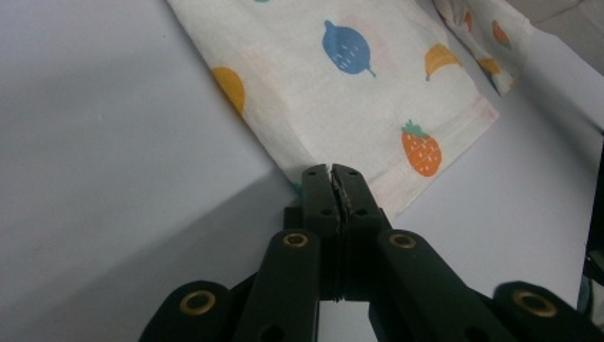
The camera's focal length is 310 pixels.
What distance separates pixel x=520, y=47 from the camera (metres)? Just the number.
0.264
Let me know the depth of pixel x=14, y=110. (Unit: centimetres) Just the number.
8.1
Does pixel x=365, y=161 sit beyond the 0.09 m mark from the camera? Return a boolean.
true
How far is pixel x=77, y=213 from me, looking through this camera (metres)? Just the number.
0.080
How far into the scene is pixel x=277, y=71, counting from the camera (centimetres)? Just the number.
12.5
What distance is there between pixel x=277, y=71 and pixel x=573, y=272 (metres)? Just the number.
0.218
